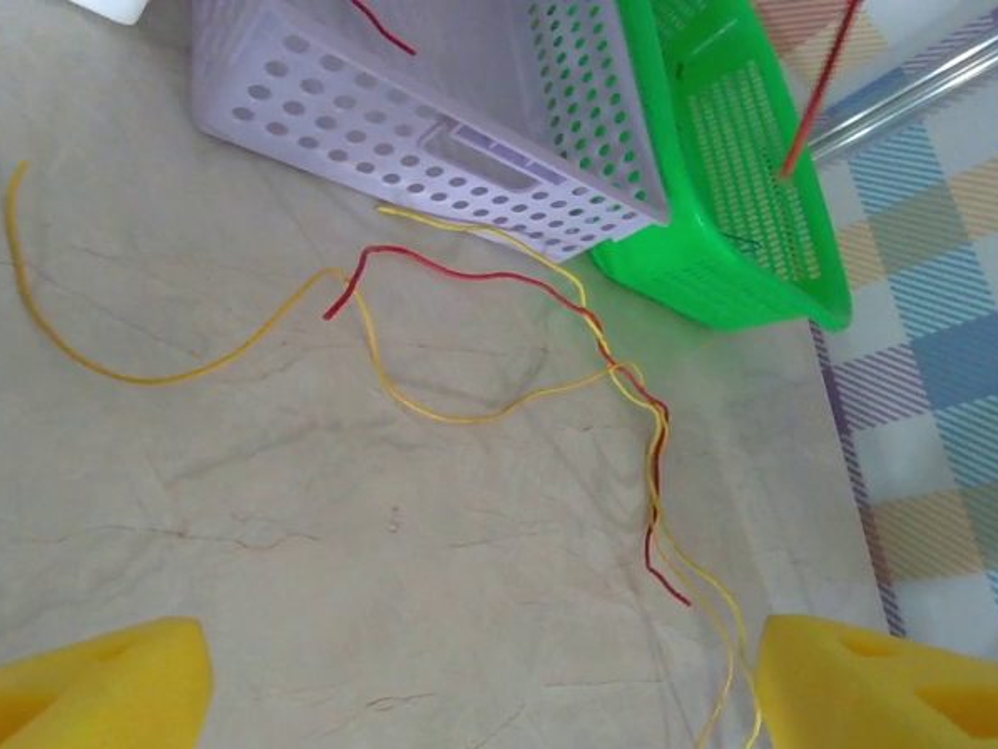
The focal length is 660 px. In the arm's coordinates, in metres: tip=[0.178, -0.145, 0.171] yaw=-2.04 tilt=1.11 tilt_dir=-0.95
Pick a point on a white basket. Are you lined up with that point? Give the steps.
White basket: at (470, 141)
Where the gripper would land, going straight down: (122, 692)
Gap right in the picture ~ 0.068 m
Gap up in the picture ~ 0.216 m
Picture right, in the arm's axes = (cos(yaw), sin(yaw)) = (cos(-2.04), sin(-2.04)) = (-0.452, -0.892)
Picture up, in the arm's axes = (-sin(yaw), cos(yaw)) = (0.892, -0.452)
Move = gap right * picture right + gap up * picture up = 0.068 * (-0.452, -0.892) + 0.216 * (0.892, -0.452) = (0.162, -0.158) m
Goal = tip + move = (0.178, -0.145) + (0.162, -0.158) = (0.340, -0.303) m
Distance to move = sqrt(0.162**2 + (-0.158)**2) = 0.226 m
Lined up (within 0.02 m)? 0.226 >= 0.02, so no
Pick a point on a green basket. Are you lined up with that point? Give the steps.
Green basket: at (744, 258)
Where the gripper would land, going straight down: (122, 692)
Gap right in the picture ~ 0.265 m
Gap up in the picture ~ 0.244 m
Picture right, in the arm's axes = (cos(yaw), sin(yaw)) = (cos(-2.04), sin(-2.04)) = (-0.452, -0.892)
Picture up, in the arm's axes = (-sin(yaw), cos(yaw)) = (0.892, -0.452)
Move = gap right * picture right + gap up * picture up = 0.265 * (-0.452, -0.892) + 0.244 * (0.892, -0.452) = (0.098, -0.347) m
Goal = tip + move = (0.178, -0.145) + (0.098, -0.347) = (0.276, -0.492) m
Distance to move = sqrt(0.098**2 + (-0.347)**2) = 0.361 m
Lined up (within 0.02 m)? 0.361 >= 0.02, so no
